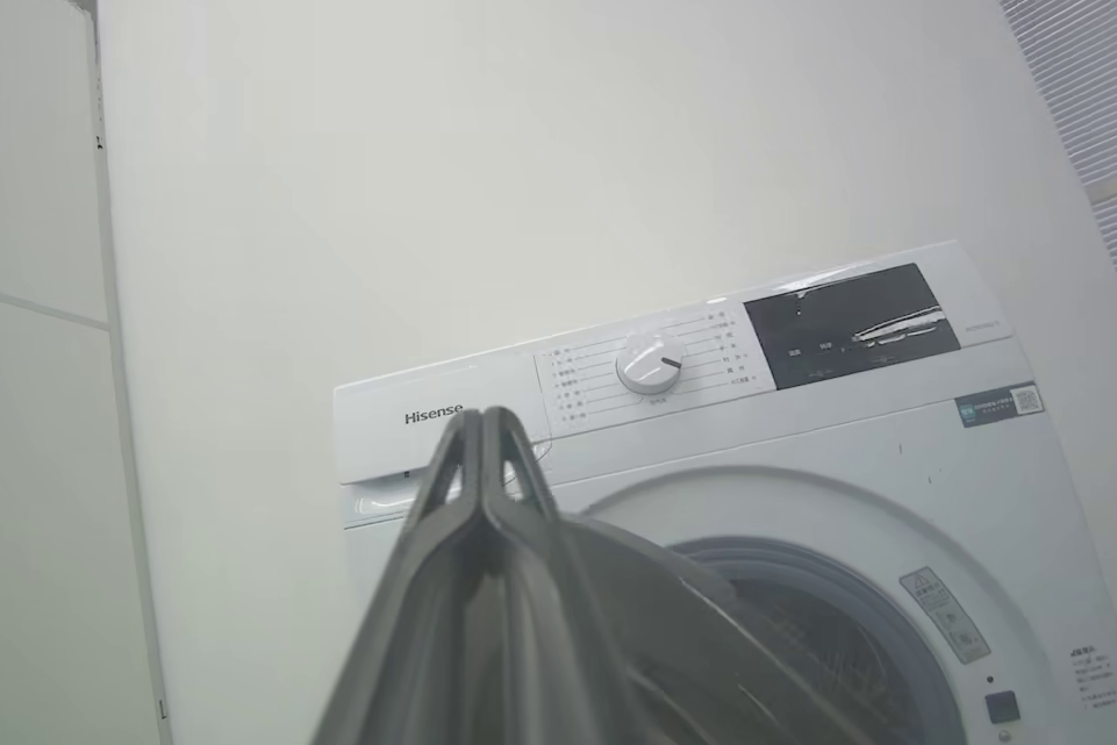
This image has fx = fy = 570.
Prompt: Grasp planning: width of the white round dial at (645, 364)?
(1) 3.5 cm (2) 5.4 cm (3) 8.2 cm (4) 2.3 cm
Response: (2) 5.4 cm

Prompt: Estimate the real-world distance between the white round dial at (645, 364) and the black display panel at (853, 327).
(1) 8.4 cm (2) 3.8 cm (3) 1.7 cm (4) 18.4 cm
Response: (4) 18.4 cm

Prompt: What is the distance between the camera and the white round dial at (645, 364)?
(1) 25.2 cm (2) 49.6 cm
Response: (2) 49.6 cm

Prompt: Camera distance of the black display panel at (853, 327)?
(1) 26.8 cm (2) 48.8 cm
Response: (2) 48.8 cm

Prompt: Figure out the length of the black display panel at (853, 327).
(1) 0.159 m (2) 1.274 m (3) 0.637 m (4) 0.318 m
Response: (1) 0.159 m

